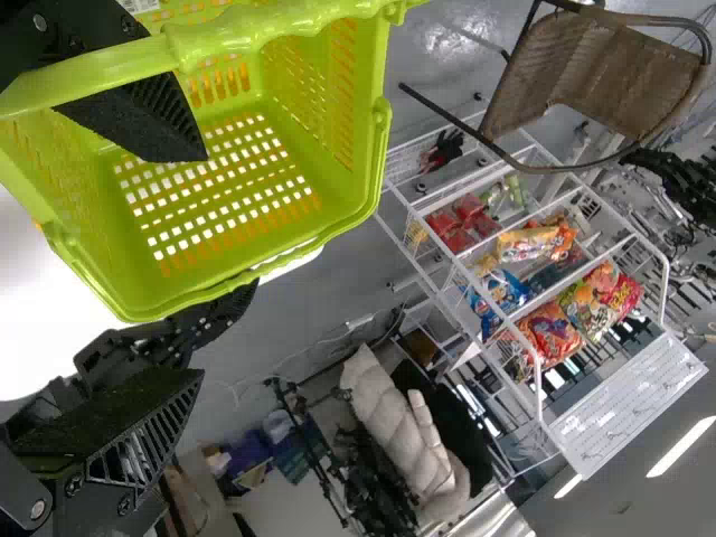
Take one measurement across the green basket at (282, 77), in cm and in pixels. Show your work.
True size ≈ 24.8 cm
Edge pixels: (43, 229), (386, 45)
Apparent size = √((386 − 43)² + (229 − 45)²) = 389 px
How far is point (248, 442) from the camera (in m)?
3.893
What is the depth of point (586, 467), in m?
1.444
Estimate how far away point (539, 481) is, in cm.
780.8
